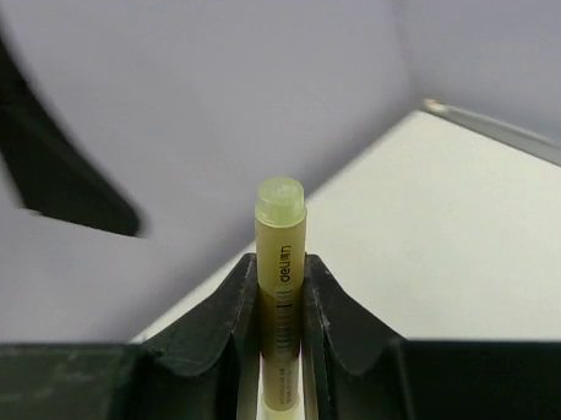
The depth gap between point (87, 178) and the farther point (321, 96) is 46 centimetres.
In the depth comparison of point (123, 110) and point (153, 230), the closer one is point (123, 110).
Of the two, point (158, 347) and point (453, 254), the farther is point (453, 254).
The distance between the camera and point (223, 127) comes out to 62 centimetres.
